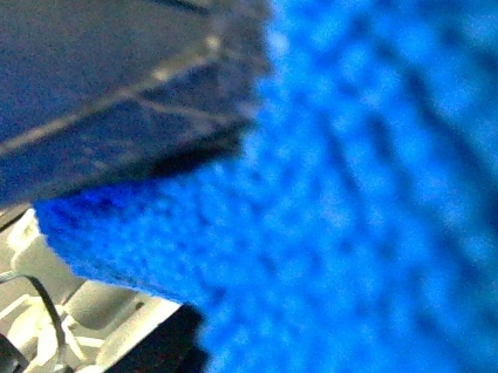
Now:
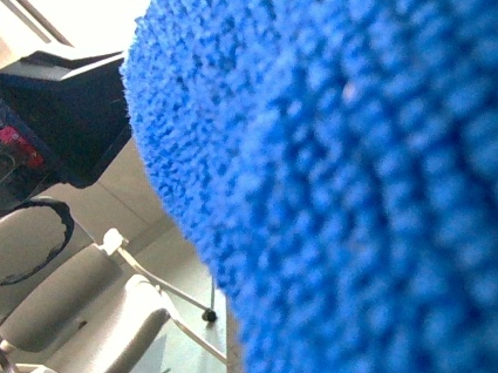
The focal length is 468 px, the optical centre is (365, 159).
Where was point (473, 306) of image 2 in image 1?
on the gripper
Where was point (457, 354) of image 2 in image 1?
on the gripper
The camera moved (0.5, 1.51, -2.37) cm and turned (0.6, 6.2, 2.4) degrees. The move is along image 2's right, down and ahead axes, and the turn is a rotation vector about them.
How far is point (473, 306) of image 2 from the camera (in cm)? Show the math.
In image 1: it moves with the camera, so can't triangulate
Depth by eye ≈ 5.6 cm
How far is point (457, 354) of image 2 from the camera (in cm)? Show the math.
In image 1: it moves with the camera, so can't triangulate
Depth by eye ≈ 5.2 cm
